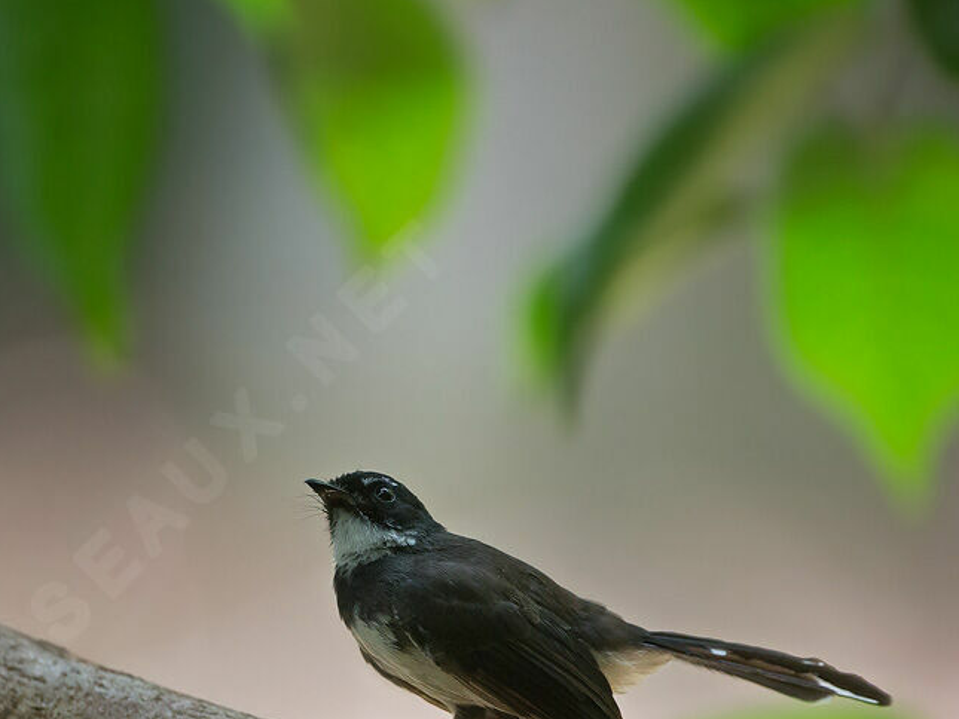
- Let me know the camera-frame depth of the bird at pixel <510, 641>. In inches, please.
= 21
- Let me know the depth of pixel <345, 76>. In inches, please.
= 19
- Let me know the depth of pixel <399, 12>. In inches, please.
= 19
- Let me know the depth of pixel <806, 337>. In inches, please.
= 19
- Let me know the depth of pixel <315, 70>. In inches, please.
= 19
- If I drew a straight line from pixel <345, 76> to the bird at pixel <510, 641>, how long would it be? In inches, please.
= 6
